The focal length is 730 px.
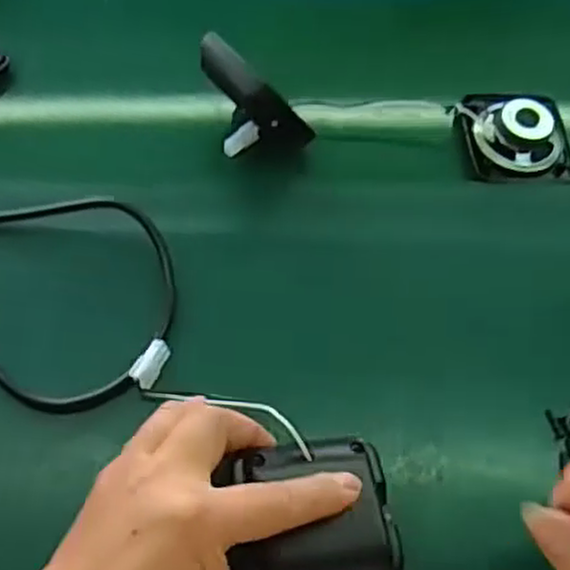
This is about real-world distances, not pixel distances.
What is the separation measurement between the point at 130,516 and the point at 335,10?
92.0 centimetres

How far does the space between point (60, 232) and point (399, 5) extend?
30.22 inches

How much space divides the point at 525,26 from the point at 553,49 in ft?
0.152

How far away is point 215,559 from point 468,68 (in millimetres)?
906

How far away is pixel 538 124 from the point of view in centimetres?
46.5

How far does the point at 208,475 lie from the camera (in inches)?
11.36

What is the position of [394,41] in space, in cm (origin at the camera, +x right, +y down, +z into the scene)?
(15.3, -34.3, 105.0)

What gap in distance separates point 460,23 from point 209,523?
2.959 ft

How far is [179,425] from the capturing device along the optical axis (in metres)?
0.295

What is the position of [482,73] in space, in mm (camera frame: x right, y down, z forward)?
(268, -288, 1020)

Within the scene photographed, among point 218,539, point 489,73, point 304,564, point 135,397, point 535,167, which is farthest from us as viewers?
point 489,73

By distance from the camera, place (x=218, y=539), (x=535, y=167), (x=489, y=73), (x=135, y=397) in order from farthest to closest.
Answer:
(x=489, y=73), (x=535, y=167), (x=135, y=397), (x=218, y=539)

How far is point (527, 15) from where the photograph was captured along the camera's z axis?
37.83 inches

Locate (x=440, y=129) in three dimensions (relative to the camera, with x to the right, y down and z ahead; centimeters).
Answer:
(10.3, -10.4, 49.9)

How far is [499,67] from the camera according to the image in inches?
39.69

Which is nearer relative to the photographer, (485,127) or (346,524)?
(346,524)

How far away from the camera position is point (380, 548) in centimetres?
30.3

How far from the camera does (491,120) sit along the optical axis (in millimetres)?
474

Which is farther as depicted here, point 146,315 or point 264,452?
point 146,315

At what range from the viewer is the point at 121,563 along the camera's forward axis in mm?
253

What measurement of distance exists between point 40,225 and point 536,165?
305 millimetres

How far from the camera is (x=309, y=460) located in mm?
314

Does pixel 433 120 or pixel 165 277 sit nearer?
pixel 165 277
